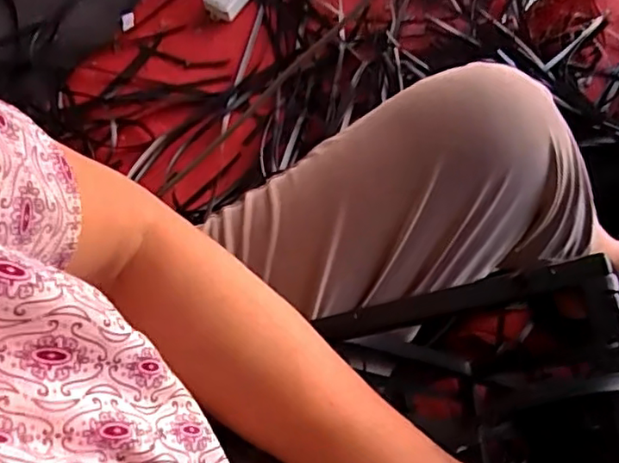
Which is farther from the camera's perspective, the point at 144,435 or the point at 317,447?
the point at 317,447

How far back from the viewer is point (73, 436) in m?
0.21

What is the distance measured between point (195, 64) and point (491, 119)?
2.254ft

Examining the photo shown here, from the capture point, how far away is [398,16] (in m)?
0.98

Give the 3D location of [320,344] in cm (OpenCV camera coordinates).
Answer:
(0.6, 6.0, 32.6)

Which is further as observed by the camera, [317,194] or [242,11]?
[242,11]

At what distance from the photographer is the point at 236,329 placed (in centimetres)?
30.4

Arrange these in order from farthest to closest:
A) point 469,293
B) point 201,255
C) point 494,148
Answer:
point 494,148, point 469,293, point 201,255

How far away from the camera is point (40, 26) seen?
3.450ft

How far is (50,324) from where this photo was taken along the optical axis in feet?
0.66

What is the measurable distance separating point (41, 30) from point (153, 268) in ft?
3.04

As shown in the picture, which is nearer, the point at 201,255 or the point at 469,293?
the point at 201,255

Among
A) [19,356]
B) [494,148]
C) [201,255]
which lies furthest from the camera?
[494,148]

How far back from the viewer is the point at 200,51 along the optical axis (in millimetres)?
1002

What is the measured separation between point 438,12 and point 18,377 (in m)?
0.93

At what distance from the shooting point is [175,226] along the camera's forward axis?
0.31 m

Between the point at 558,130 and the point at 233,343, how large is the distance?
11.08 inches

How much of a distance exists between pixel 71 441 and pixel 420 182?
293mm

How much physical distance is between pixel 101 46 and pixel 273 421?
2.941 feet

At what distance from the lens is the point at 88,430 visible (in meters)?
0.21

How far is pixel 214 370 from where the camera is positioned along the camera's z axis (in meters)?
0.31

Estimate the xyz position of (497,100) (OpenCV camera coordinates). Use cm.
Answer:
(12.8, -8.9, 40.9)

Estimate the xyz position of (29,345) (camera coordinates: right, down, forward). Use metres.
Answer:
(-0.091, 0.037, 0.200)
